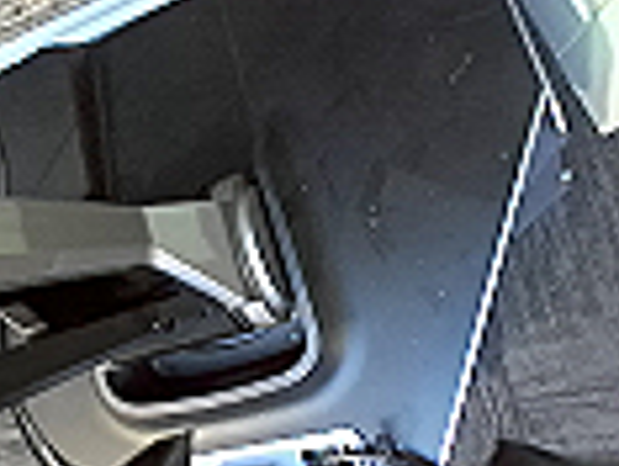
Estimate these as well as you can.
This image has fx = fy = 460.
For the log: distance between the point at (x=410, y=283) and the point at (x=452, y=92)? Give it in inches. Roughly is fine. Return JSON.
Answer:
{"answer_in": 6}
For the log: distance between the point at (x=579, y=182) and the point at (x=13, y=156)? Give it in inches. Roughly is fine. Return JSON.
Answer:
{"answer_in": 27}
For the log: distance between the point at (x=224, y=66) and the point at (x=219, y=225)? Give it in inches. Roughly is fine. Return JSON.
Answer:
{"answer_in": 9}
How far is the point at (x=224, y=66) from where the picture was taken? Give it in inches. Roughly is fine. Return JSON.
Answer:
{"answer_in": 19}
